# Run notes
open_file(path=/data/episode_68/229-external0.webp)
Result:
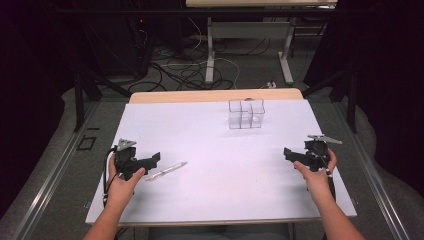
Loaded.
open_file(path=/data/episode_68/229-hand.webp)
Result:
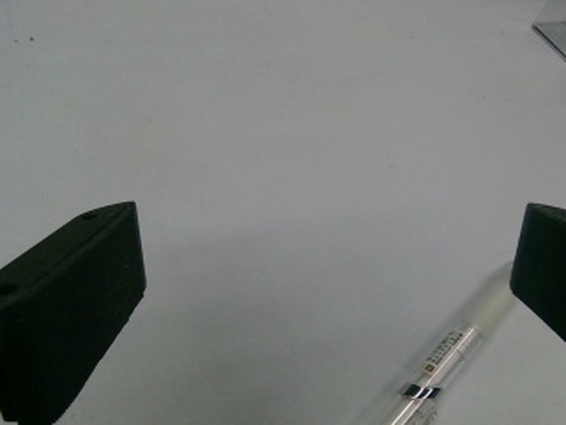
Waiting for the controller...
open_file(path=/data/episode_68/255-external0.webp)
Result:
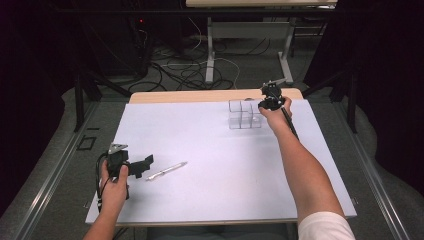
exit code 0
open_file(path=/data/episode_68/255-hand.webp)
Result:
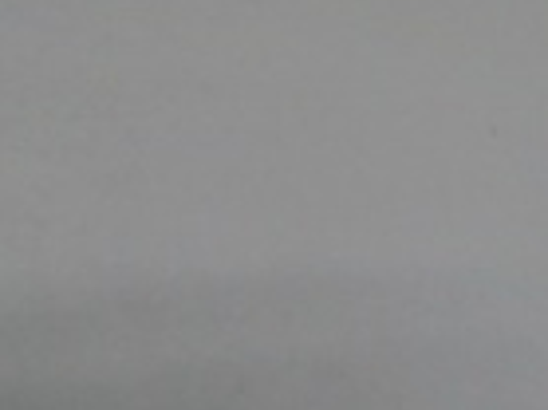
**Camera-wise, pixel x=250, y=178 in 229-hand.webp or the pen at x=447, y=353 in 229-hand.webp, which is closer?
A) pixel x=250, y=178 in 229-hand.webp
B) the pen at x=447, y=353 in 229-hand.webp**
B) the pen at x=447, y=353 in 229-hand.webp

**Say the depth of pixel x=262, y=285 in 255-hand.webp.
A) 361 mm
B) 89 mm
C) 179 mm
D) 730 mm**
C) 179 mm

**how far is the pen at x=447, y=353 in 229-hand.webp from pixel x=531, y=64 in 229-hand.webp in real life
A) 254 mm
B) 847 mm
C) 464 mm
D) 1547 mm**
A) 254 mm

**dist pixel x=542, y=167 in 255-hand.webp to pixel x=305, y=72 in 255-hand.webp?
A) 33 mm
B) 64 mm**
B) 64 mm

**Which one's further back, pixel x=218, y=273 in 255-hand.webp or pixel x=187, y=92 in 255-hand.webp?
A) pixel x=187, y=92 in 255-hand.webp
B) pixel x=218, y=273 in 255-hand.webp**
A) pixel x=187, y=92 in 255-hand.webp

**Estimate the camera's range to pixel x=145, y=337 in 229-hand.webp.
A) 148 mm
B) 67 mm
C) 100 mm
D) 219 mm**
A) 148 mm

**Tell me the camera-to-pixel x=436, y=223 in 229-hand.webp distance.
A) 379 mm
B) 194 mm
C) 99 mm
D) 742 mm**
B) 194 mm

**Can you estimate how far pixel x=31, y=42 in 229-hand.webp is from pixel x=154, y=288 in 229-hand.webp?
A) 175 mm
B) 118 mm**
A) 175 mm

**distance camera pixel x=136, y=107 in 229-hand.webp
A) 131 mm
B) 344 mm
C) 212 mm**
C) 212 mm

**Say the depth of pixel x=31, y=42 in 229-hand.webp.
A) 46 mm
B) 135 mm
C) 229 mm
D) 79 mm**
C) 229 mm

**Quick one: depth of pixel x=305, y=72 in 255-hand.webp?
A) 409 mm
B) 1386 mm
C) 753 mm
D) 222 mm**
D) 222 mm

